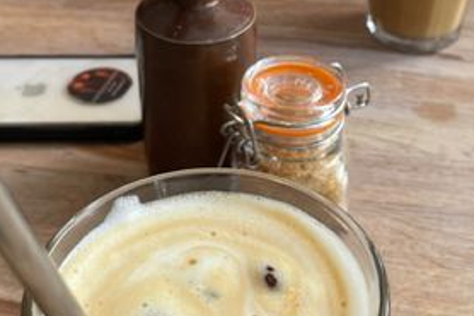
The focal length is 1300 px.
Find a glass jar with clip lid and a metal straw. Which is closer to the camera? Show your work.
Glass jar with clip lid: pixel (295, 122), depth ≈ 51.6 cm
Metal straw: pixel (23, 250), depth ≈ 35.9 cm
Comparison: 35.9 < 51.6
Closer to the camera: metal straw
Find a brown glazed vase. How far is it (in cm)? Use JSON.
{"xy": [191, 65], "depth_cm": 54.1}
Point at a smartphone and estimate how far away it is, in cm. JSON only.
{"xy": [29, 96], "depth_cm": 63.4}
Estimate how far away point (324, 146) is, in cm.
52.6
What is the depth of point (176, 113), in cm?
55.5
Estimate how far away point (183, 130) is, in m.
0.560
